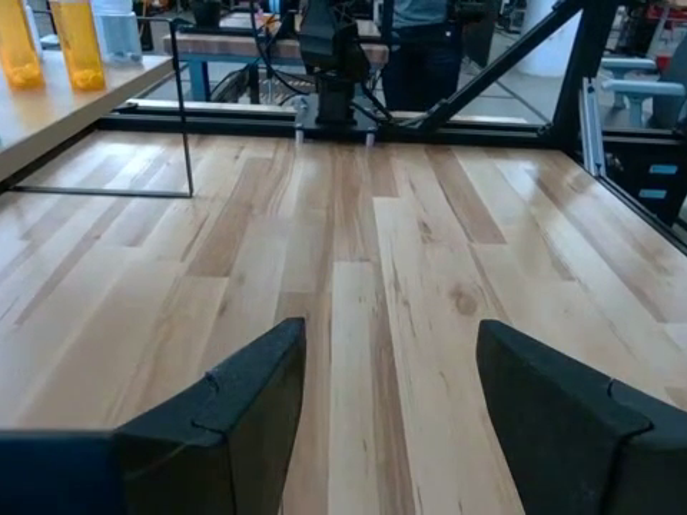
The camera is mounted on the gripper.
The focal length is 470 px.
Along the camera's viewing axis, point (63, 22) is 30.2 cm out.
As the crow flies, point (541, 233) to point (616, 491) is 46.3 cm.
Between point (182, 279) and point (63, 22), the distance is 19.7 cm.
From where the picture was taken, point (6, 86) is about 32.3 cm away.
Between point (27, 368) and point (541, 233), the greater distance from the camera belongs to point (541, 233).
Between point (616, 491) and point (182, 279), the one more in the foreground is point (616, 491).
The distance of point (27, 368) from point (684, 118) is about 94.4 cm.
